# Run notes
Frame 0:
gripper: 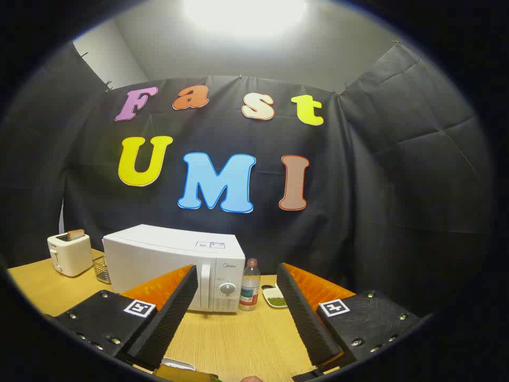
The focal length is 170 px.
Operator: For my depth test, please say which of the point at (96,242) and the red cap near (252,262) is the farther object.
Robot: point at (96,242)
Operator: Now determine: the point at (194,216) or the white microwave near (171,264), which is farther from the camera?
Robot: point at (194,216)
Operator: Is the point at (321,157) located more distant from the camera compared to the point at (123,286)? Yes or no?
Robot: yes
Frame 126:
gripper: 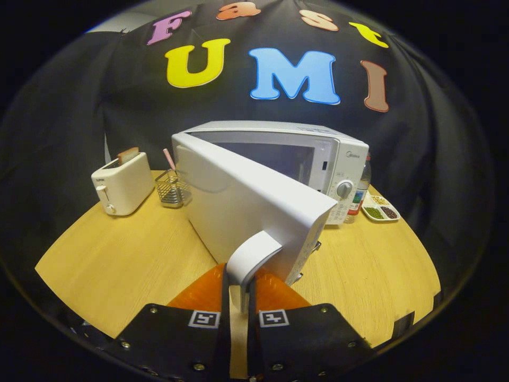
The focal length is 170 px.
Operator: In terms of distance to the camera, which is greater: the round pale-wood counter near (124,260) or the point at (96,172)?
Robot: point at (96,172)
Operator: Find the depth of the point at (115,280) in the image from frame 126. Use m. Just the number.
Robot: 0.217
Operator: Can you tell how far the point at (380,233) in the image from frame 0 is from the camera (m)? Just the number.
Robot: 0.575
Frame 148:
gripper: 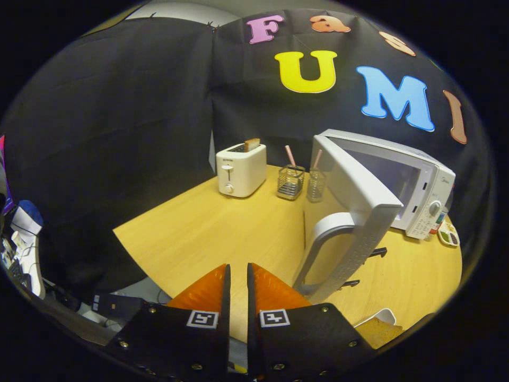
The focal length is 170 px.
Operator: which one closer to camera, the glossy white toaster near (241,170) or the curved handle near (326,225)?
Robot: curved handle
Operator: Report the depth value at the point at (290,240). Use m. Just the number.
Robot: 0.378
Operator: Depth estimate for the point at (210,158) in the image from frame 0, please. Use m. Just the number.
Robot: 0.772
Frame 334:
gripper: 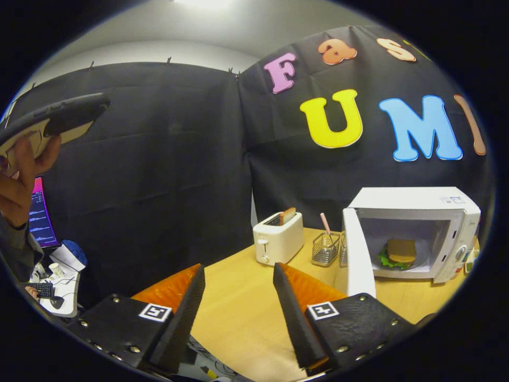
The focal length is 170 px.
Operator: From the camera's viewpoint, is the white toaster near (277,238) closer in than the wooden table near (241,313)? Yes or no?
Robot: no
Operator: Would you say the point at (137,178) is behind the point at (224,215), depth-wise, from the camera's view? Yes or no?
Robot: no
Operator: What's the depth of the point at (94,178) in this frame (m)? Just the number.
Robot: 0.508
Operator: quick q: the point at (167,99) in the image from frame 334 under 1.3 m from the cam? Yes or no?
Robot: yes
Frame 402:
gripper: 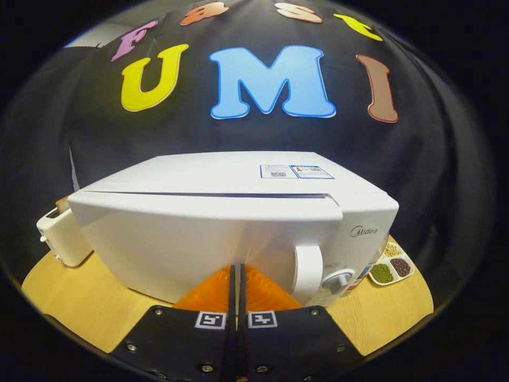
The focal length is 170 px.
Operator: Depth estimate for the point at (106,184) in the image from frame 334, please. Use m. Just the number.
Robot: 0.548
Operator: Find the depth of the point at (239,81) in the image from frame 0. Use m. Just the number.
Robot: 0.886
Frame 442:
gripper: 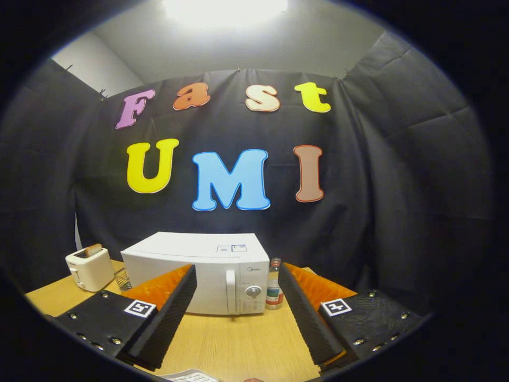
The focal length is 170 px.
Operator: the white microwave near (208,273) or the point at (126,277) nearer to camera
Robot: white microwave near (208,273)
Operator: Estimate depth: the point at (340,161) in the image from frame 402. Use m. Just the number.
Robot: 0.450
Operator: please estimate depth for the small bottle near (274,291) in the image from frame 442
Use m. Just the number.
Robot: 0.399
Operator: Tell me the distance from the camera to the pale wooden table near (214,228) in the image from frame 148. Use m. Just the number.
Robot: 0.420
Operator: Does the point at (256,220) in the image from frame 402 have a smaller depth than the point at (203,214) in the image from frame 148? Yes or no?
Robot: yes
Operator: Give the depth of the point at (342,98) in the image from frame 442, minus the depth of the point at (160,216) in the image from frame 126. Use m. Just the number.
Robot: 0.357
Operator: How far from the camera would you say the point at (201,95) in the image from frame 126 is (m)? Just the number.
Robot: 0.592
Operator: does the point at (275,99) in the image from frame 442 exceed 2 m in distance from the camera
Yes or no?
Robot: no
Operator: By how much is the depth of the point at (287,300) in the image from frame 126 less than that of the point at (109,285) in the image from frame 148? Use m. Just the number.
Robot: 0.497
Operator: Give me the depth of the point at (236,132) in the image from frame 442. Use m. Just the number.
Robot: 0.772
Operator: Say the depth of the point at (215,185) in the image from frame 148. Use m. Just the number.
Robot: 0.651
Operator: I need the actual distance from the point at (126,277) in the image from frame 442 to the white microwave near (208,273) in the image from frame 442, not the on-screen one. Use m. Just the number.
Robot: 0.400
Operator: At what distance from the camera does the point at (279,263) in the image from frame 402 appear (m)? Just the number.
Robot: 0.130
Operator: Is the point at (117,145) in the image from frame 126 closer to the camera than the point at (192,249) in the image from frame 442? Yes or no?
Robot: no
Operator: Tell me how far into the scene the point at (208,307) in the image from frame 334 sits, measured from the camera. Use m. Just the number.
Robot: 0.341
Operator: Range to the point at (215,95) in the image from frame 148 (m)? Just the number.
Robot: 0.854
